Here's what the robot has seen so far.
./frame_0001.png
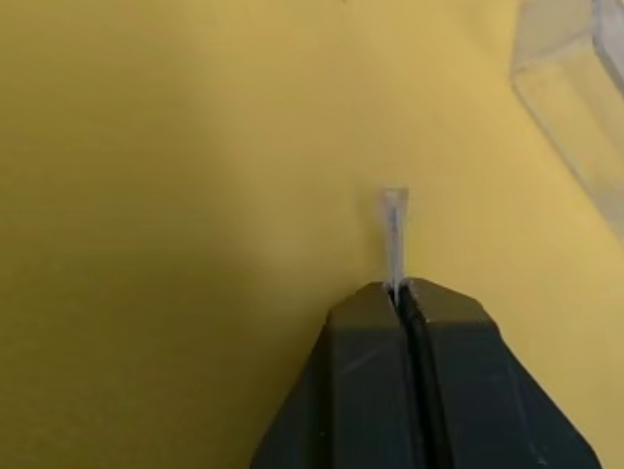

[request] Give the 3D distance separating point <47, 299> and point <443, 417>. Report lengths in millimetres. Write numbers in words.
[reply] forty-one millimetres
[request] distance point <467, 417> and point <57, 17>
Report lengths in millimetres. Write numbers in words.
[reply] sixty-five millimetres
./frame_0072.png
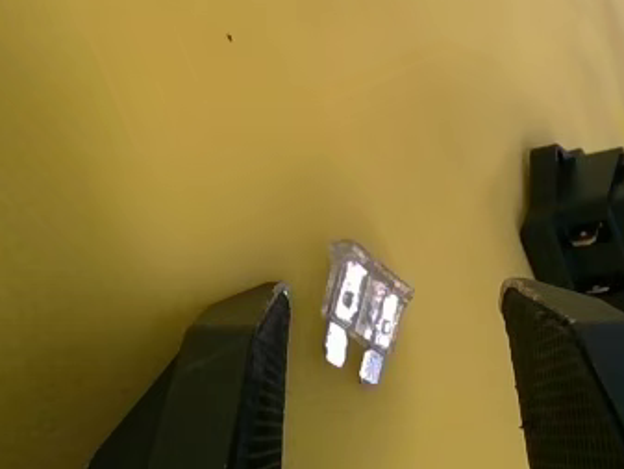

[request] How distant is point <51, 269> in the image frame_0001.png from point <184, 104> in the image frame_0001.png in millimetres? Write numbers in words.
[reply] thirty millimetres
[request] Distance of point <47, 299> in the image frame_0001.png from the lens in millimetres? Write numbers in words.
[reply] seventy-five millimetres
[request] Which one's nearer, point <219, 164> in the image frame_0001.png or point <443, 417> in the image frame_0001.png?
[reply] point <443, 417> in the image frame_0001.png
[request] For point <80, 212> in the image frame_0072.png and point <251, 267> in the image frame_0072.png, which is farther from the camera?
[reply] point <251, 267> in the image frame_0072.png
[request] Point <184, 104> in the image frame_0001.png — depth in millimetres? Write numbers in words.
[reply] ninety-six millimetres
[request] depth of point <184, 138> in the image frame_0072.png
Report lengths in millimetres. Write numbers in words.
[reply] ninety-four millimetres
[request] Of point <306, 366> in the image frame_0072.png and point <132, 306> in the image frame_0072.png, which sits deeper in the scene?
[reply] point <306, 366> in the image frame_0072.png
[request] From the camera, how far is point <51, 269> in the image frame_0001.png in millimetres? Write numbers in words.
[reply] seventy-seven millimetres
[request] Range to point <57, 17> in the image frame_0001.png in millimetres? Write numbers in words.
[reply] eighty-seven millimetres
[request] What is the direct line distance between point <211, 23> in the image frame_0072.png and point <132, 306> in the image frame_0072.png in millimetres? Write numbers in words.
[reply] forty-three millimetres
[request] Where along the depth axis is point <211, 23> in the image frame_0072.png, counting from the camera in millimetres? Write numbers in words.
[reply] one hundred two millimetres
